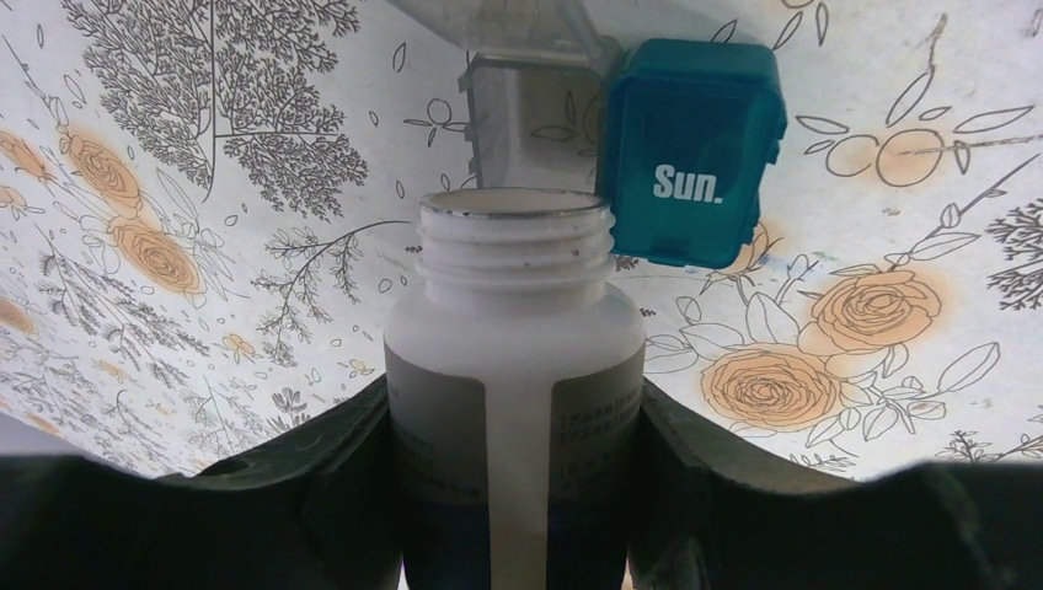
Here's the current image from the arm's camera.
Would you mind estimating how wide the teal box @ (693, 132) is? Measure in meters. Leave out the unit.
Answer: 0.029
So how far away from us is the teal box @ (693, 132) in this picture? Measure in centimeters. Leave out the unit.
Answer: 8.9
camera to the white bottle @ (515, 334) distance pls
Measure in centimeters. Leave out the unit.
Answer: 8.3
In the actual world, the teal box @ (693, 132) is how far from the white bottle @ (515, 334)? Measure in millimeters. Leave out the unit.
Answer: 45
